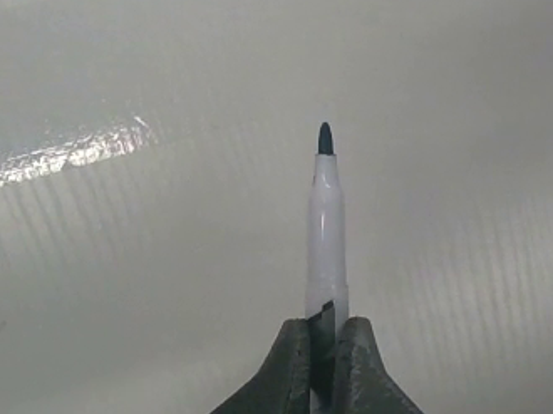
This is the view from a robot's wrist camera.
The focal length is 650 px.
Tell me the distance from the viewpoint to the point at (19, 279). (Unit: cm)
20.5 centimeters
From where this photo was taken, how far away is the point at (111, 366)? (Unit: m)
0.208 meters
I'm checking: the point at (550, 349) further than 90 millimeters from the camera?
yes
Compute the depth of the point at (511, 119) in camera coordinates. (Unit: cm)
20.2 centimeters
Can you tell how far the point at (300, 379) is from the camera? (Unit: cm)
10.5 centimeters
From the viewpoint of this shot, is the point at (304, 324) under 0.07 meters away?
no
